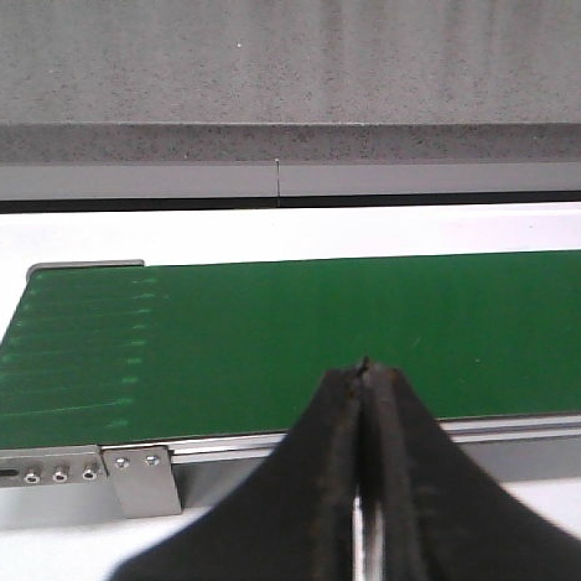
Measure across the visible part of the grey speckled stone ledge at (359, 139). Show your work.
Physical size ~ 3.6 cm
Opposite edges: (359, 126), (359, 162)
Size in the image = 162 - 126 = 36 px
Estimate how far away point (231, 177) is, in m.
0.59
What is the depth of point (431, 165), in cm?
61.0
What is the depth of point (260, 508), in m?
0.07
